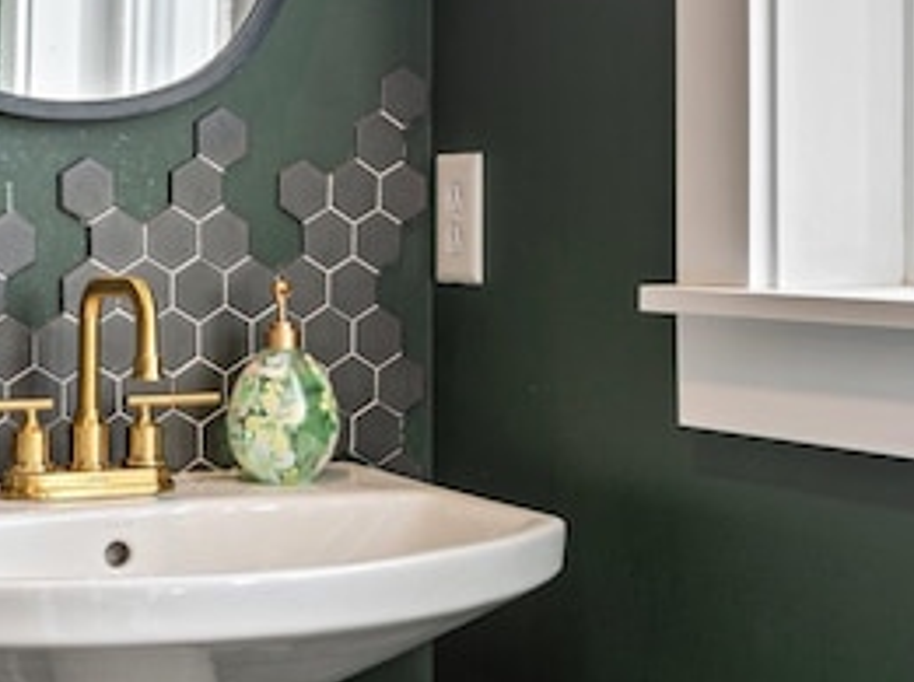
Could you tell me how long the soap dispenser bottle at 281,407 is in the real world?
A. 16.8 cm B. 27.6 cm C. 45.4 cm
A.
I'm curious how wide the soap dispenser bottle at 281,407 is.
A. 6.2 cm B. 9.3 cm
B.
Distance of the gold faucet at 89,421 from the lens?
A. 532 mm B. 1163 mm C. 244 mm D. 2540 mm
D.
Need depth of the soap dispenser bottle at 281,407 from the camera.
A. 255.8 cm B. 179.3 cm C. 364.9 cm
A.
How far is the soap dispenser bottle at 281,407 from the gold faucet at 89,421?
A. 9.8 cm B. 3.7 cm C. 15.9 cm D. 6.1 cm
C.
